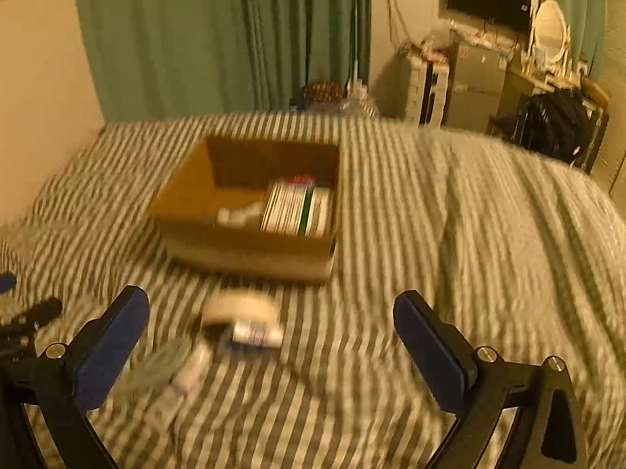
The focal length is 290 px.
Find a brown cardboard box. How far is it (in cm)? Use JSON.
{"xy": [226, 171], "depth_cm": 49.5}
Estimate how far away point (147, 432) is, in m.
0.21
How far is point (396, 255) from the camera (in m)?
0.39
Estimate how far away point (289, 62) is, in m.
2.14
